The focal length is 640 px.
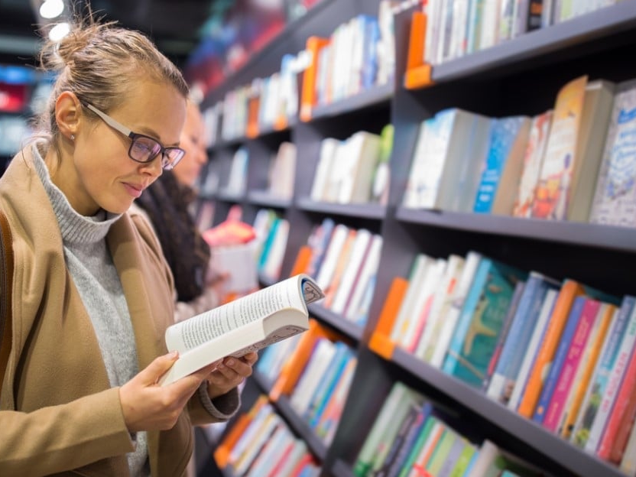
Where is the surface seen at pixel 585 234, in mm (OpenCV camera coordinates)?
(501, -8, 1225)

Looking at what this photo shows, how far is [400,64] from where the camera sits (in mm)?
1920

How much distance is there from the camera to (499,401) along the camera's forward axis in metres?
1.45

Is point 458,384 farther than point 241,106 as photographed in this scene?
No

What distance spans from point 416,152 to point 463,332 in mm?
602

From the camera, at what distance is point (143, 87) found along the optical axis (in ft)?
3.48

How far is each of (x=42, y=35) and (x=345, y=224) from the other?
6.12 feet

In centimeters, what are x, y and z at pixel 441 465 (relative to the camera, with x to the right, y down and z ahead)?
(32, 58, 166)

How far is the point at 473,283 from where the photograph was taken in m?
1.65

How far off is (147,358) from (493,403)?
2.48 ft

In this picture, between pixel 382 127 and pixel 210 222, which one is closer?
pixel 382 127

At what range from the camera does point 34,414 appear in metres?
0.95

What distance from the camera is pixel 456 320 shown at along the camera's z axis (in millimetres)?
1654

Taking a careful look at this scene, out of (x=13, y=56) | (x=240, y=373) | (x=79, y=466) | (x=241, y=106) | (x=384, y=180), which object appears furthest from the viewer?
(x=13, y=56)

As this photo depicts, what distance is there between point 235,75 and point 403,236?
3408mm

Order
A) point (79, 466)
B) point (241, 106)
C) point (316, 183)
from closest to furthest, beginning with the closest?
point (79, 466)
point (316, 183)
point (241, 106)

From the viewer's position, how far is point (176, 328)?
1078 millimetres

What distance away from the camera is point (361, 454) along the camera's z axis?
1974 mm

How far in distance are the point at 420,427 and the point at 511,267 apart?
20.0 inches

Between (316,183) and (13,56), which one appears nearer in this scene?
(316,183)

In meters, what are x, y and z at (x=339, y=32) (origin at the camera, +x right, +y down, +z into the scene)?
(0.08, -0.84, 2.63)

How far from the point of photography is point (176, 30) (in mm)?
7332

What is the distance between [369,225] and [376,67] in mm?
725
